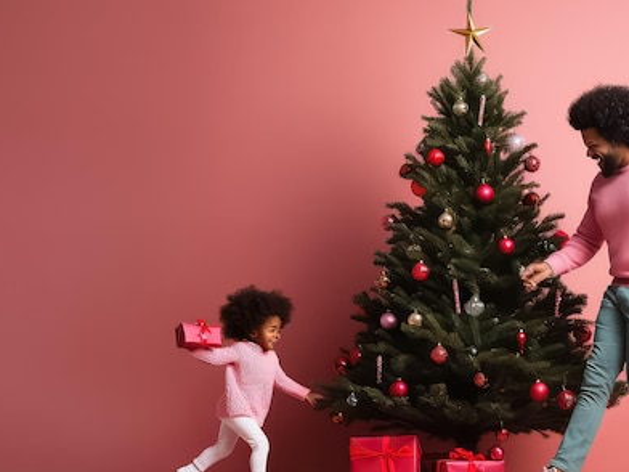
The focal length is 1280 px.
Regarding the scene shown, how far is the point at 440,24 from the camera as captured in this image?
5.68 m

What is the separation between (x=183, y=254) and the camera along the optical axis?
18.4 ft

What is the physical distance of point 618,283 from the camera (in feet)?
14.8

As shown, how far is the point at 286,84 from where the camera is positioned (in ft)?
18.6

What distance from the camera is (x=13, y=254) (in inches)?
219

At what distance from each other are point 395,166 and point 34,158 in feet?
5.22

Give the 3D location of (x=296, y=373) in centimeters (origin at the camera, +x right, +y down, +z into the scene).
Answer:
(-8, 60, 554)

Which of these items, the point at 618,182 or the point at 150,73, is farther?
the point at 150,73

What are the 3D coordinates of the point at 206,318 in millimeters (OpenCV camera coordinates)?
(-472, 360, 5555)

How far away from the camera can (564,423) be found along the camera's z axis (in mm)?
4705

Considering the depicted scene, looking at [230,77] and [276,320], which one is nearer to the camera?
[276,320]

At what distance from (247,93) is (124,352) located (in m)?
1.26

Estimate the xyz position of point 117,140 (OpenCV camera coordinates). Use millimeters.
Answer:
(-869, -422, 5635)

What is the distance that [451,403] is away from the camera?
4.53 m

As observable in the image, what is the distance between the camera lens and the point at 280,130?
565 cm

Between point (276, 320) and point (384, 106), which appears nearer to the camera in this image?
point (276, 320)

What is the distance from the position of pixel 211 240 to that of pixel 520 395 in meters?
1.64

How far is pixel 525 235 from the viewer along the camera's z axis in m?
4.71

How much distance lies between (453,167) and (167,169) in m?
1.43

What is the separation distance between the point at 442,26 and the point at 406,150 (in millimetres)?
579

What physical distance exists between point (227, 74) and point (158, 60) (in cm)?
31
